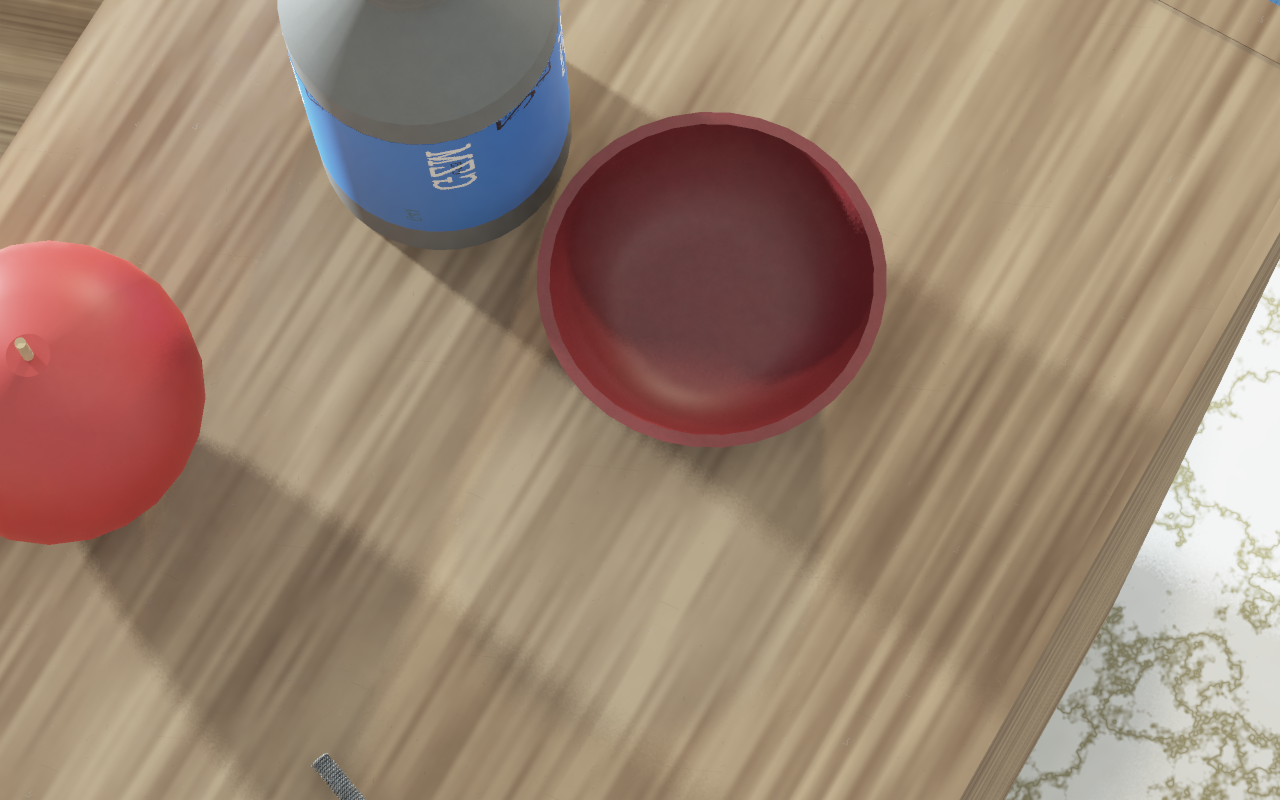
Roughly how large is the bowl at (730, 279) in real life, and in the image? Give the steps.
Actual size ~ 8.1 cm
Endpoints: (537, 279), (886, 279)
Size in the image = 886 - 537 = 349 px
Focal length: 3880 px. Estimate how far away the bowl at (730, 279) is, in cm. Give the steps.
Depth = focal length * actual size / size in the image = 3880 * 8.1 / 349 = 90.1 cm
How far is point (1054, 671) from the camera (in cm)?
113.4
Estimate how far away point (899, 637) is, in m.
0.901
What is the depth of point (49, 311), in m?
0.860
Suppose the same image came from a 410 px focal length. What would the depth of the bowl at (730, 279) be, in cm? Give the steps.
Depth = focal length * actual size / size in the image = 410 * 8.1 / 349 = 9.5 cm
